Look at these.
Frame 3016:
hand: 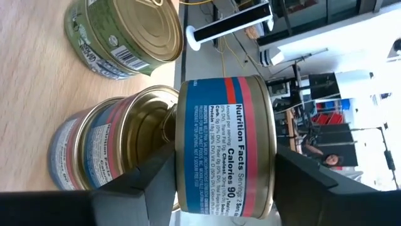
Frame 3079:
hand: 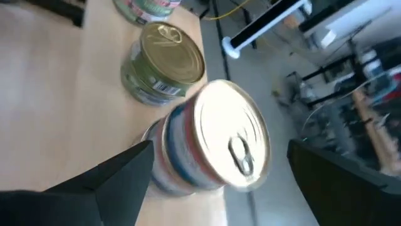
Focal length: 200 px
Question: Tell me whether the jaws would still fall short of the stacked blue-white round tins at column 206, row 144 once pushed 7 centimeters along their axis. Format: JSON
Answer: {"value": false}

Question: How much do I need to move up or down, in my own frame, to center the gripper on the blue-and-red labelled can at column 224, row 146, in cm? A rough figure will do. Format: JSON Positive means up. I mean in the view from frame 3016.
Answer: {"up_cm": 1}

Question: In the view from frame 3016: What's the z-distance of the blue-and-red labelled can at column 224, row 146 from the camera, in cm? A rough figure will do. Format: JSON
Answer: {"value_cm": 9}

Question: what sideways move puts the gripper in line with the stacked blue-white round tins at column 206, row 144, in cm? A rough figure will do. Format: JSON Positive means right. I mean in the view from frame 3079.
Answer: {"right_cm": -1}

